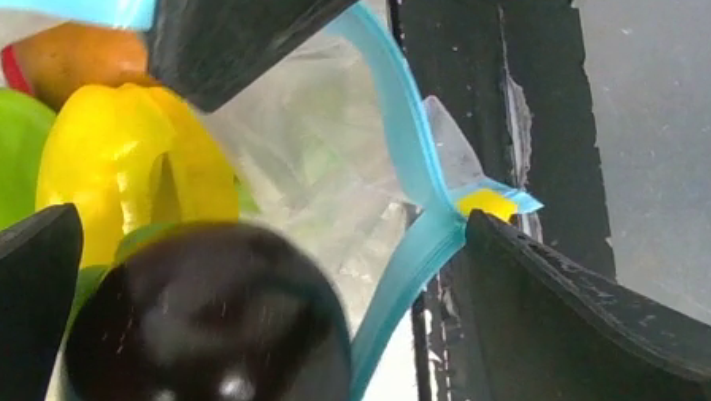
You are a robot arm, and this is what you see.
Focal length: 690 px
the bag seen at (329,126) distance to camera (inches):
14.9
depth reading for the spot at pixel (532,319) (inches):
4.4
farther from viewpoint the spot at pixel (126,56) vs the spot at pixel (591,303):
spot at pixel (126,56)
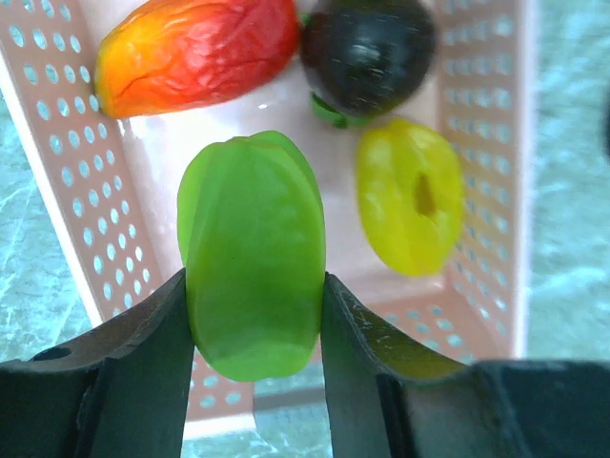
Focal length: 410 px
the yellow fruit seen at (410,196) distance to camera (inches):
8.5
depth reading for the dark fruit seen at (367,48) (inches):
7.2
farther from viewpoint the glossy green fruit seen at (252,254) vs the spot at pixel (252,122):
spot at pixel (252,122)
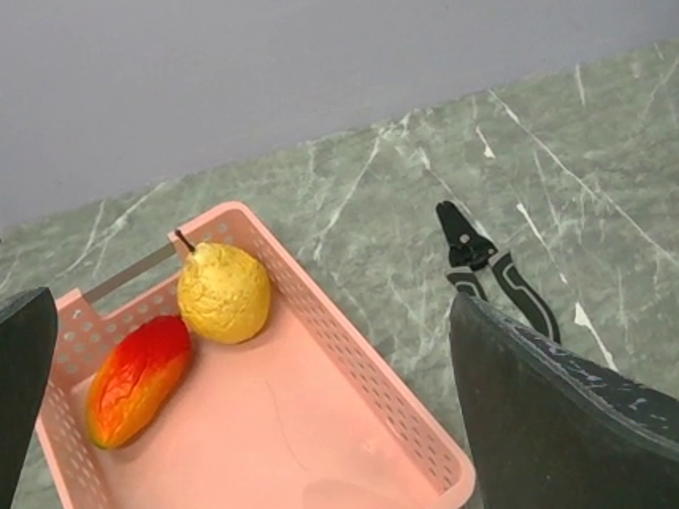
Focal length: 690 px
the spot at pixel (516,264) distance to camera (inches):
22.3
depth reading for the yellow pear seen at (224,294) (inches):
19.9
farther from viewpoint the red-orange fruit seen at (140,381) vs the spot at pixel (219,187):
spot at pixel (219,187)
